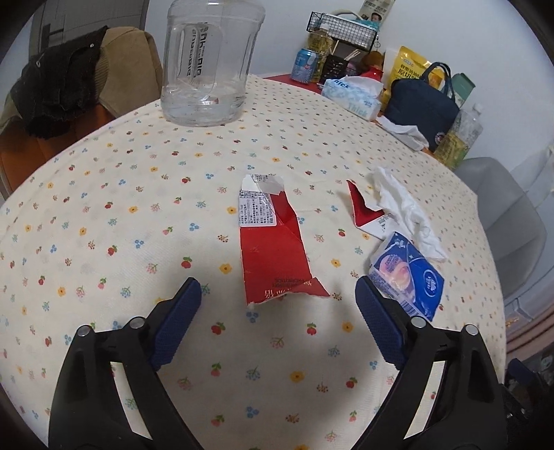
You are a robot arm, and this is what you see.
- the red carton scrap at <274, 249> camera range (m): 0.15
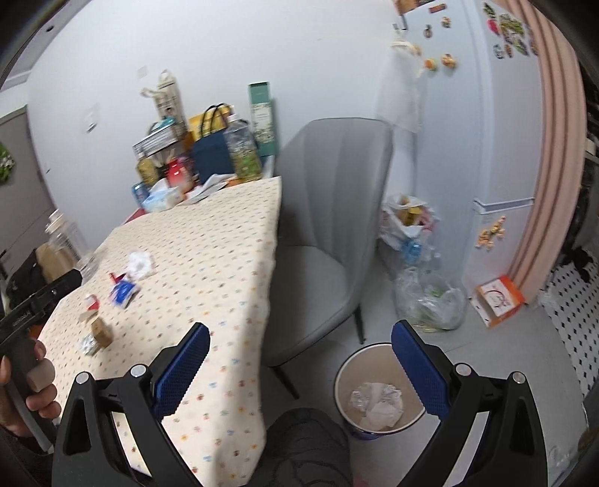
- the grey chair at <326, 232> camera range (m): 0.80
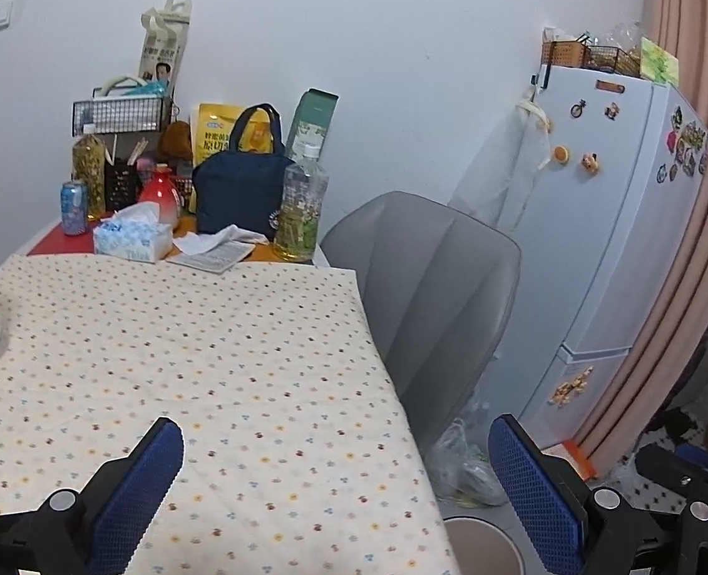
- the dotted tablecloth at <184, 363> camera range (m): 0.44
